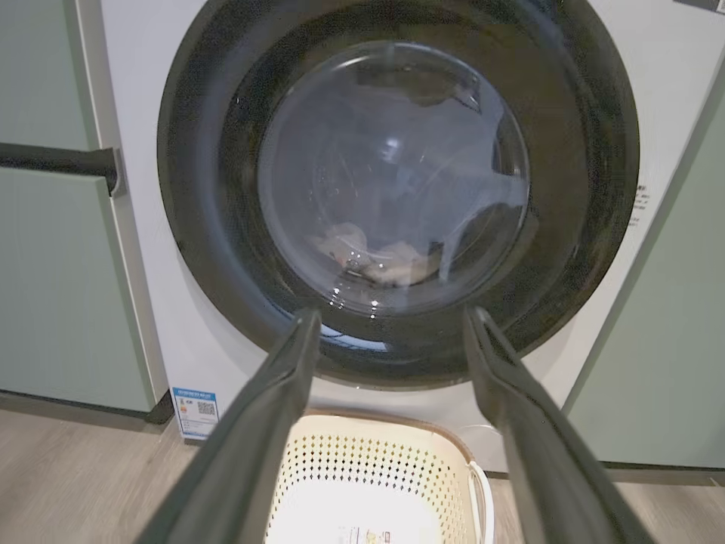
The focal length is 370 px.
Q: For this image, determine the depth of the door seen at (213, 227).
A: 395 millimetres.
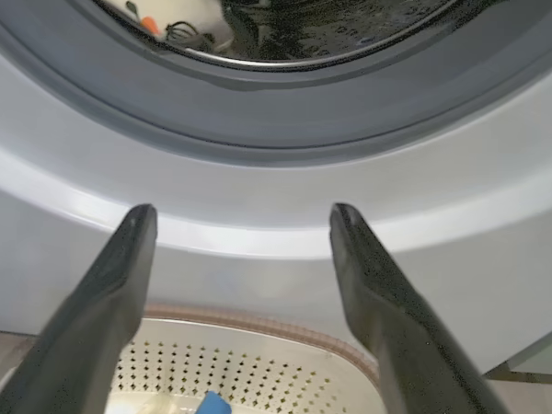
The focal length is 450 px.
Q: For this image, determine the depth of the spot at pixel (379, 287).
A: 87 millimetres.
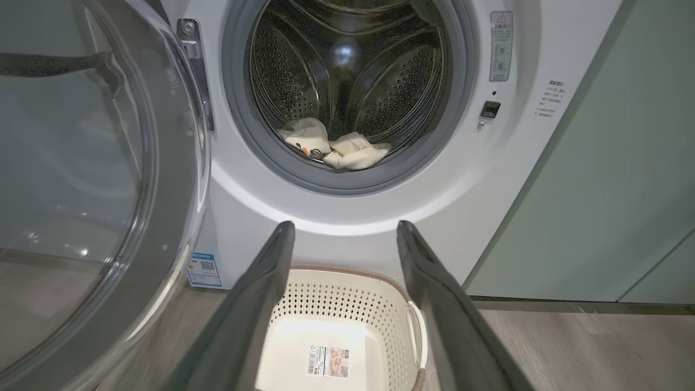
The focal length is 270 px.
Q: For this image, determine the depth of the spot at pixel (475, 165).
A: 399 millimetres.
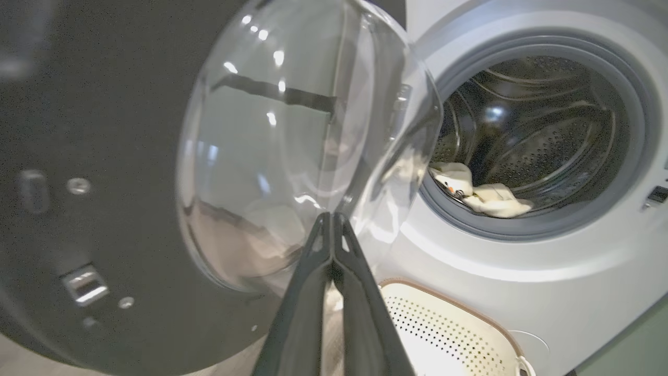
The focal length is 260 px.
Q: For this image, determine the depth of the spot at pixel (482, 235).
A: 465 millimetres.
